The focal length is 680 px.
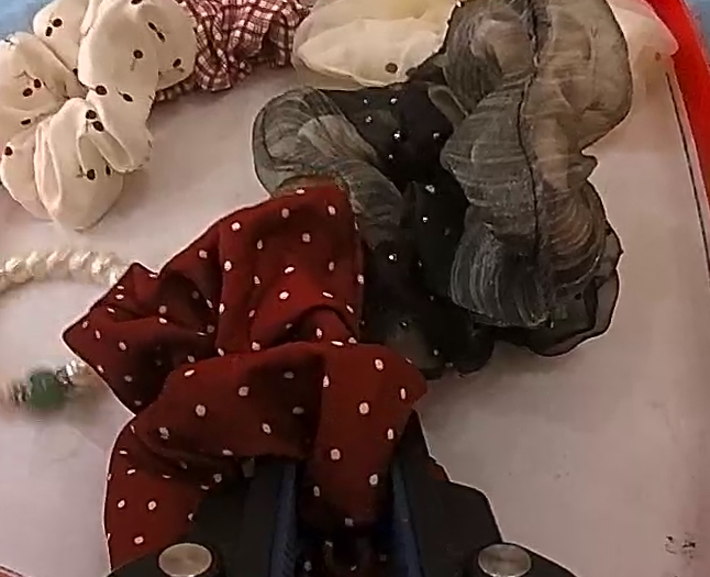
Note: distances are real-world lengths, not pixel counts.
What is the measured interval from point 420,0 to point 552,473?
0.162 metres

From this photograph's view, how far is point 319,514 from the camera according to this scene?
96 millimetres

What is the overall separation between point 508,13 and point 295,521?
0.106 meters

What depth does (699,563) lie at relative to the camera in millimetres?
121

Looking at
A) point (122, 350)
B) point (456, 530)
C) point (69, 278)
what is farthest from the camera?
point (69, 278)

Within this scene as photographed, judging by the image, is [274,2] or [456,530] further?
[274,2]

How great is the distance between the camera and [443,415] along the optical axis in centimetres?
15.4

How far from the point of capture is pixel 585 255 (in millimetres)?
119

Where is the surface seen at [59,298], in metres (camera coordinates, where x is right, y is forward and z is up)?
(-0.091, 0.194, -0.004)

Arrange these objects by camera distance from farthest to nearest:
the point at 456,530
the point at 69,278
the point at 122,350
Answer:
the point at 69,278, the point at 122,350, the point at 456,530

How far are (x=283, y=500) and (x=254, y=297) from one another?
0.042m

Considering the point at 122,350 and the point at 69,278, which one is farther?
the point at 69,278

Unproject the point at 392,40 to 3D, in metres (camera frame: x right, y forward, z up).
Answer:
(0.012, 0.205, 0.079)

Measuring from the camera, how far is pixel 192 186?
21.6 cm

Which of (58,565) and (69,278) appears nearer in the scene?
(58,565)

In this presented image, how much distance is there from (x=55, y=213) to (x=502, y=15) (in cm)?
14.9

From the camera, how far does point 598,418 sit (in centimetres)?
14.6

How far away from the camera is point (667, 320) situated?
6.21 inches

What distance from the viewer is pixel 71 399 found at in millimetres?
172

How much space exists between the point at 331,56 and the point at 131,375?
13.6 cm

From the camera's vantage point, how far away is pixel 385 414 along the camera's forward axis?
0.103 metres

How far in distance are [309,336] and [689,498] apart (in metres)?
0.091

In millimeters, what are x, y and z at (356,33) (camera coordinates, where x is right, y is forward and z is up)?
(1, 214, 85)
